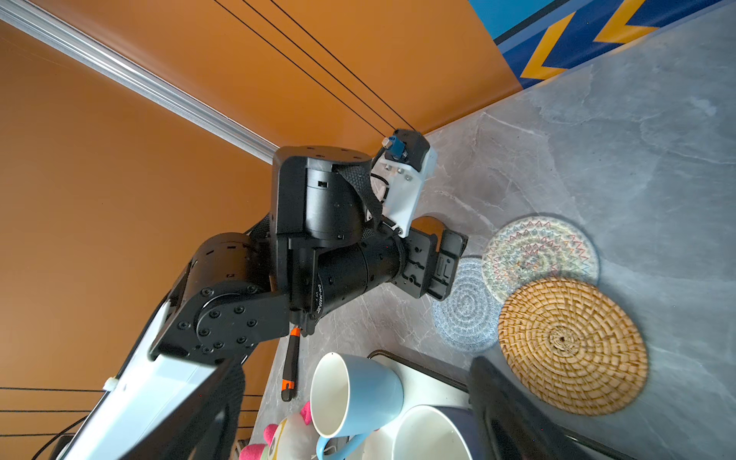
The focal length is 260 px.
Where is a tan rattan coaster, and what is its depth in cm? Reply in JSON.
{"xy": [571, 342], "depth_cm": 23.2}
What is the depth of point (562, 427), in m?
0.221
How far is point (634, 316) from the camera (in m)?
0.215
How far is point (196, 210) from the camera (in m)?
0.675
